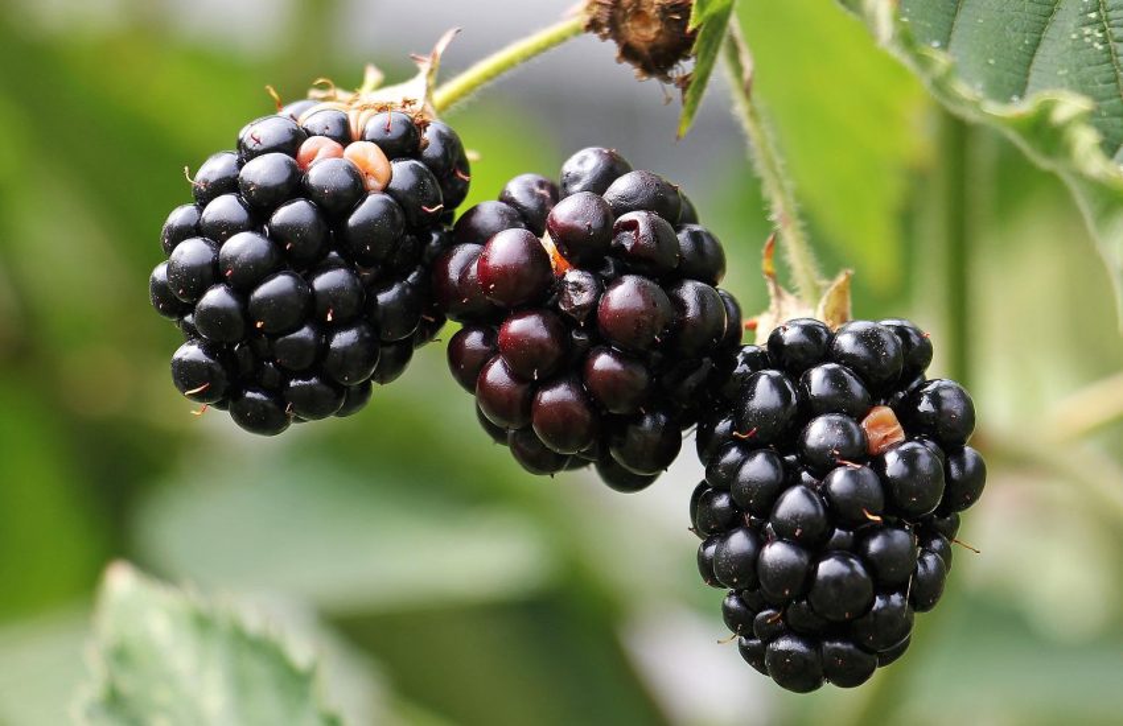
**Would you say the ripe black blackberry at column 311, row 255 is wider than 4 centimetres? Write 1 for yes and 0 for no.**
0

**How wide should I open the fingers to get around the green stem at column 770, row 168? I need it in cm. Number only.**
0.2

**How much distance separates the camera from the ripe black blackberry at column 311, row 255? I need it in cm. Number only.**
13.3

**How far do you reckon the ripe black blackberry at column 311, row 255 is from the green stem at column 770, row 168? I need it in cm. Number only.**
3.3

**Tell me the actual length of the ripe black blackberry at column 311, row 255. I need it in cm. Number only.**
2.6

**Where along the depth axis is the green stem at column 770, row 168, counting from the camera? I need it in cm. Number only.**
14.6

